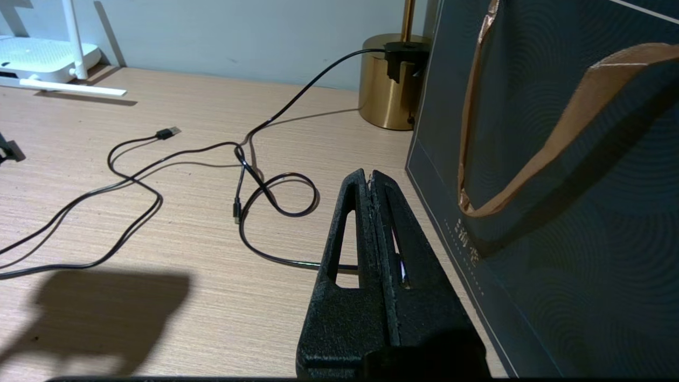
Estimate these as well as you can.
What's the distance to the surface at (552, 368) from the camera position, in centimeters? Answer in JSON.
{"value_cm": 23.5}
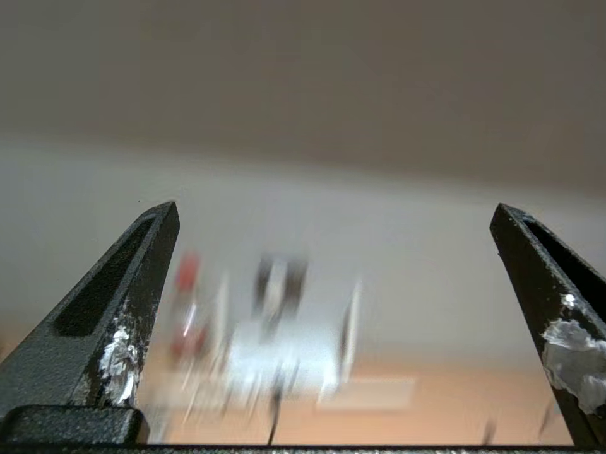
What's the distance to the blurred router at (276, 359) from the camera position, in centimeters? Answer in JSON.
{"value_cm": 75.1}
